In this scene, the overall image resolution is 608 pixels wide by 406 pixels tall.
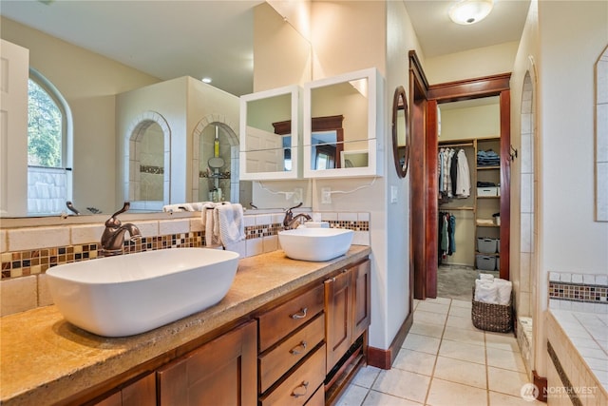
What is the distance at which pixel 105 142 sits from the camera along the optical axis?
1070 mm

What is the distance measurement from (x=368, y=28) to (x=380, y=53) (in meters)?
0.21

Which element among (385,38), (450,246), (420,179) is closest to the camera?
(385,38)

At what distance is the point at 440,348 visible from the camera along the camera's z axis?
233 centimetres

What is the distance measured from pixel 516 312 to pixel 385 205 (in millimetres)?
1642

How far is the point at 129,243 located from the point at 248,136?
0.96 meters

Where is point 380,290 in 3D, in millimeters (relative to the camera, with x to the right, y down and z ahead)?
(522, 597, 2074)

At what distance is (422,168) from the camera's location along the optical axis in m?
3.26

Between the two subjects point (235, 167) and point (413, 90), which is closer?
point (235, 167)

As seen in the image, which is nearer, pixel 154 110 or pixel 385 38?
pixel 154 110

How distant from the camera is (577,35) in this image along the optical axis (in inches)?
66.2

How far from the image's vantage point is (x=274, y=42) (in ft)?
6.72

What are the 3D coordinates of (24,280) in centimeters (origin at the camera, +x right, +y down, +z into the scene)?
(-80, 22, 87)

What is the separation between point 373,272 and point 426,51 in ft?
8.79

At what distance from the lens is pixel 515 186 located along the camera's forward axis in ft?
8.68

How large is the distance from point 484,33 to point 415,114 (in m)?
0.96

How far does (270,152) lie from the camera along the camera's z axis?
2072 mm

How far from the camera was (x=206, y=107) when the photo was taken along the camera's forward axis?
1.52 m

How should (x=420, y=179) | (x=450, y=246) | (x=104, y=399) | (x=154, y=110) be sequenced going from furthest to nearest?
(x=450, y=246) > (x=420, y=179) > (x=154, y=110) > (x=104, y=399)

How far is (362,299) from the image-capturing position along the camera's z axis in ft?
6.24

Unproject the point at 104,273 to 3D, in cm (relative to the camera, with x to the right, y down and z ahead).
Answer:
(-62, 22, 94)

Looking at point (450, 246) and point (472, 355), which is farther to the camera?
point (450, 246)

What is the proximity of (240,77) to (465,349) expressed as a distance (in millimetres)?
2504
